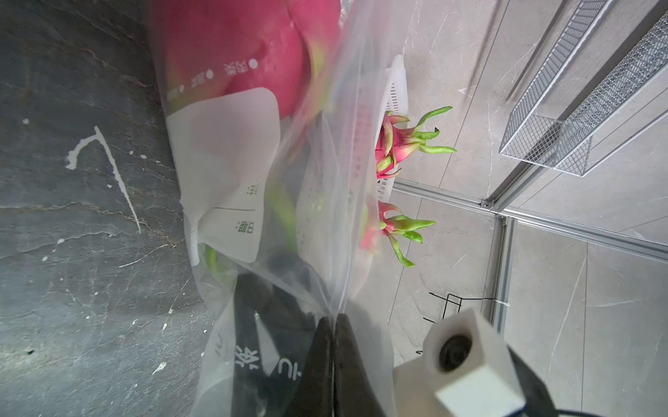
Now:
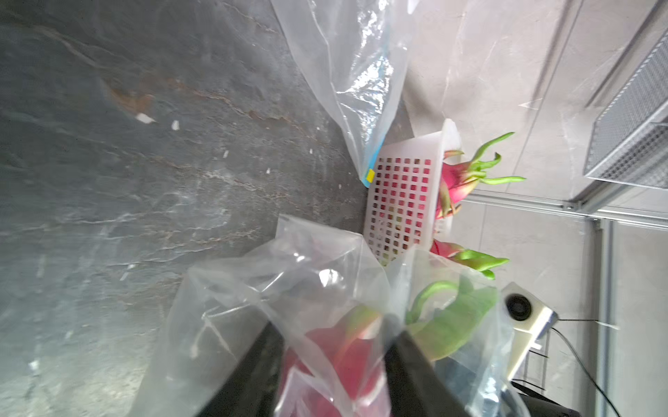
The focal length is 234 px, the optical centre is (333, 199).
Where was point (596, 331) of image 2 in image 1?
[494, 308]
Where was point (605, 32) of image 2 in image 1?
[526, 25]
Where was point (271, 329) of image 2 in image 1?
on the gripper
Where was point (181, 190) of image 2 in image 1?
out of view
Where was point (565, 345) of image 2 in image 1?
hidden
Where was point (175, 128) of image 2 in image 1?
out of view
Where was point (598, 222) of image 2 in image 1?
[504, 220]
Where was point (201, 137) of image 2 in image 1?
out of view
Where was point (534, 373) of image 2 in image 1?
hidden
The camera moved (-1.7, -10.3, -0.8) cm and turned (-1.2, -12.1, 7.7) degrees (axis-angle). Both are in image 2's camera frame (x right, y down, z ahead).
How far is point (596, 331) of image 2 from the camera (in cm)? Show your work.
Match in image 1: (494, 308)
Lens distortion: small, but non-square pixels can throw off triangulation
Estimated depth ≈ 61.0 cm
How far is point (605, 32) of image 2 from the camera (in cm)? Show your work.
Match in image 1: (526, 25)
Lens distortion: small, but non-square pixels can throw off triangulation
Estimated depth ≈ 29.5 cm
